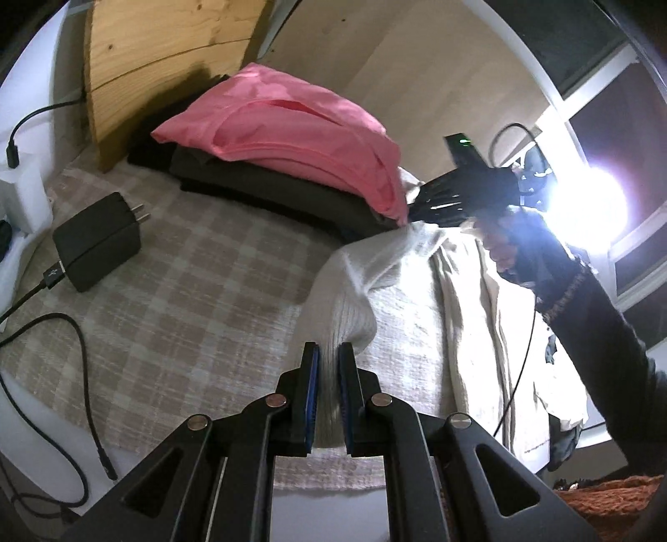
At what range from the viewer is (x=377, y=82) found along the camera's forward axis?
0.35 meters

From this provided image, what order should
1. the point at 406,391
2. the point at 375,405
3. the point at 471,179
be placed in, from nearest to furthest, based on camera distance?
the point at 375,405 < the point at 471,179 < the point at 406,391

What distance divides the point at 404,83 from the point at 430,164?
194 mm

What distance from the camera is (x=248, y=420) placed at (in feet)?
0.20

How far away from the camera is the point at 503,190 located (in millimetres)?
135

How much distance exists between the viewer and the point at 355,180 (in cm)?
18.7

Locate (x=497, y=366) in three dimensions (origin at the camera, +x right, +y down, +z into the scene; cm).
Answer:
(28.7, 14.9, 36.0)

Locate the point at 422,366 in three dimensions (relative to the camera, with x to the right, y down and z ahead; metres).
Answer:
(0.099, 0.095, 0.259)

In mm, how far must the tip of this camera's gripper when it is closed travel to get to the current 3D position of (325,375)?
26

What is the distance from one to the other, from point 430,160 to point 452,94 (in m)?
0.16

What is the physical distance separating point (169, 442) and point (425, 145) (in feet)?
1.86

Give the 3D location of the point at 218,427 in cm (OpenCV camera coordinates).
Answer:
(-3.4, 4.4, 6.2)

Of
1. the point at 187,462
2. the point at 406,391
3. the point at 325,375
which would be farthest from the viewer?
the point at 406,391

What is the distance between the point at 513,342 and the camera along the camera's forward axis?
0.42 meters

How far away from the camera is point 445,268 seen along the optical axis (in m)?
0.36

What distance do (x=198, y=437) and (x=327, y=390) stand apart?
62 millimetres

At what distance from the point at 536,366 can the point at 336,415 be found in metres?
0.65

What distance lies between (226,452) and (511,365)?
50.6cm

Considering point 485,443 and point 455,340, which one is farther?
point 455,340

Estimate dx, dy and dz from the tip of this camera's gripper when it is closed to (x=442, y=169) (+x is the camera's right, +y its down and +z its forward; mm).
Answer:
(245, -281, 364)

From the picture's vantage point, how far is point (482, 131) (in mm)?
393

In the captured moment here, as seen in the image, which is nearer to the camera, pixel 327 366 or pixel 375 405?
pixel 375 405

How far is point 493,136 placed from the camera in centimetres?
39.5

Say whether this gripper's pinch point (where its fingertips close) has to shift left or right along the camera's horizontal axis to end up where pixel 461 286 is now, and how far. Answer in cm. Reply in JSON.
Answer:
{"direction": "right", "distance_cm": 20.7}

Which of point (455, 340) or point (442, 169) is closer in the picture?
point (455, 340)

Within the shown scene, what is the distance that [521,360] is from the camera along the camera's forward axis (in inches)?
16.47

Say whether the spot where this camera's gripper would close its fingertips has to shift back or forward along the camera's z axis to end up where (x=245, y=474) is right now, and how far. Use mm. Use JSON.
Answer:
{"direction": "back", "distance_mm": 88}
